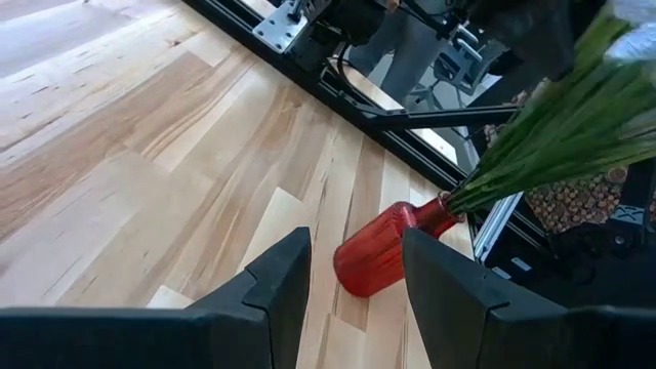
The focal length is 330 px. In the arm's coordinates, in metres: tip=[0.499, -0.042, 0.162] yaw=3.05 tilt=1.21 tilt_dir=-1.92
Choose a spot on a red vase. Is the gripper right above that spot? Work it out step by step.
Red vase: at (384, 251)
Where the gripper would land: below the image
Error right in the image ≈ 0.116 m
Error up in the image ≈ 0.102 m
Image right, in the arm's axes = (cos(yaw), sin(yaw)) = (cos(3.05), sin(3.05)) = (-0.996, 0.091)
Image up, in the arm's axes = (-sin(yaw), cos(yaw)) = (-0.091, -0.996)
Move = error right × image right + error up × image up = 0.116 × (-0.996, 0.091) + 0.102 × (-0.091, -0.996) = (-0.125, -0.091) m
Goal = tip + move = (0.499, -0.042) + (-0.125, -0.091) = (0.374, -0.133) m
Distance to move = √((-0.125)² + (-0.091)²) = 0.155 m
Lined up (within 0.02 m)? 0.155 ≥ 0.02, so no
